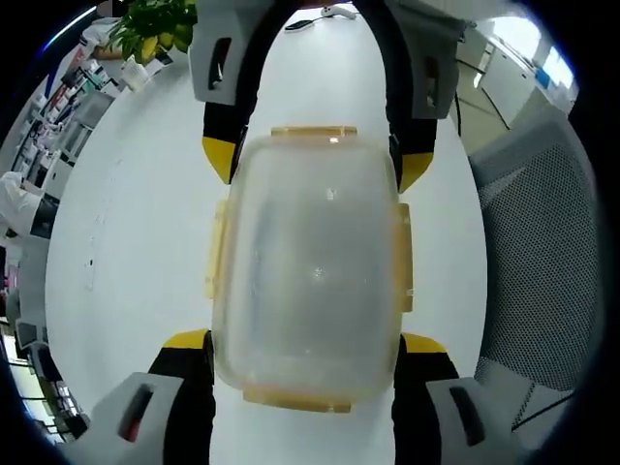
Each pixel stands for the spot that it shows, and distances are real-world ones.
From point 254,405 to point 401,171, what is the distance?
23.2 cm

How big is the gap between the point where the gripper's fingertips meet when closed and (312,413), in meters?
0.115

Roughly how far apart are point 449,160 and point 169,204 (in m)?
0.357

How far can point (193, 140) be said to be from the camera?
24.0 centimetres

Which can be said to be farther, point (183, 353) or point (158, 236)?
point (158, 236)

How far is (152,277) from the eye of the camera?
19.4 centimetres

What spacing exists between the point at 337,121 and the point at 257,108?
0.117 metres

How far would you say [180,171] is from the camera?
0.227 metres

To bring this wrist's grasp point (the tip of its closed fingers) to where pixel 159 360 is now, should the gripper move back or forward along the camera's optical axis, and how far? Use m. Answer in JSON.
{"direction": "back", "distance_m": 0.065}

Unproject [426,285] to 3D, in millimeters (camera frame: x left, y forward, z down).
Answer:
(-112, 165, 42)

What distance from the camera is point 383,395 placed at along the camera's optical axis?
14.2cm

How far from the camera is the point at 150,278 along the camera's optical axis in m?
0.194

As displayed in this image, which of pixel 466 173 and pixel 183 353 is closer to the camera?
pixel 183 353

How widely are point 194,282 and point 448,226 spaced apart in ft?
0.884

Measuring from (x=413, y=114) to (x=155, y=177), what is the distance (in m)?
0.318

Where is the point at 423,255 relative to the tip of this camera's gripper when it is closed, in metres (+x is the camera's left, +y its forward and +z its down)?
(-0.114, 0.048, -0.036)

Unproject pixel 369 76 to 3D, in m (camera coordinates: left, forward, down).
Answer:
(-0.103, 0.246, -0.269)

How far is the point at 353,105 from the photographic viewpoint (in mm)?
227

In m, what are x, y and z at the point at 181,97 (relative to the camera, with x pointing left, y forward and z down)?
(0.260, 0.289, -0.296)

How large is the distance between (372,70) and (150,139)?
1.372 ft

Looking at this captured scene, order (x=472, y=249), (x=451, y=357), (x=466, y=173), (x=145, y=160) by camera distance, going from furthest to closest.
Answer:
(x=145, y=160)
(x=466, y=173)
(x=472, y=249)
(x=451, y=357)

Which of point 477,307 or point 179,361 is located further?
point 477,307

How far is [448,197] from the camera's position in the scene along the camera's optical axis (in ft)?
0.604

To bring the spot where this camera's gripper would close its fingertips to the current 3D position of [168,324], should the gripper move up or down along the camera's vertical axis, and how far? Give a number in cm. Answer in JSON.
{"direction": "down", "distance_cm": 4.4}

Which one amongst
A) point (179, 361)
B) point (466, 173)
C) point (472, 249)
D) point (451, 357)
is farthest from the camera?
point (466, 173)

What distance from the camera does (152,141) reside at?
0.260m

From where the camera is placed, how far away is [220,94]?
6.5 centimetres
